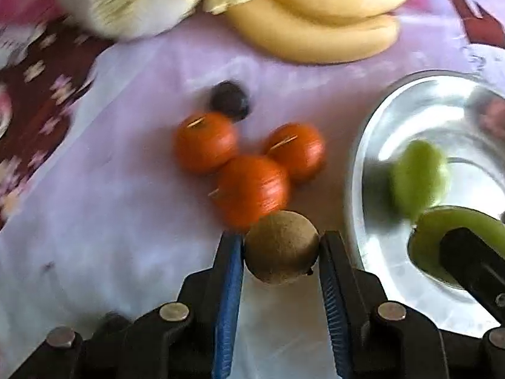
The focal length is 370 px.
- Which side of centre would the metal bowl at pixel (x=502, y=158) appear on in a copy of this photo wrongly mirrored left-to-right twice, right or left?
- Right.
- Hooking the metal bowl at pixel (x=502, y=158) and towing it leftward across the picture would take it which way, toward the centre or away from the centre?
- Toward the centre.
